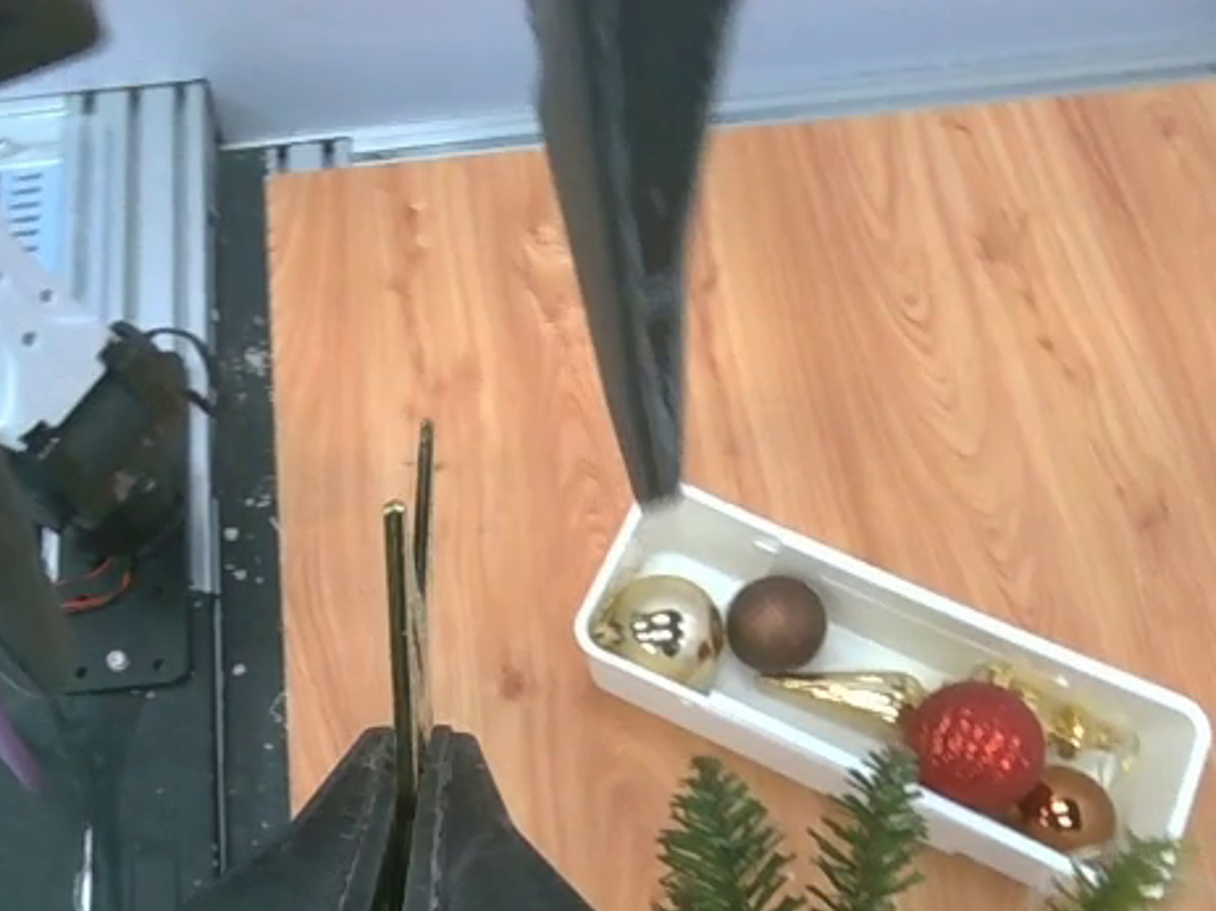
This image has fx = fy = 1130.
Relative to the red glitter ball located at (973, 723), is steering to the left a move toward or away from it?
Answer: Away from
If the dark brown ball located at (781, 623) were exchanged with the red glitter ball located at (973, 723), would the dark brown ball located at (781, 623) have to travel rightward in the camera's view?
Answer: Yes
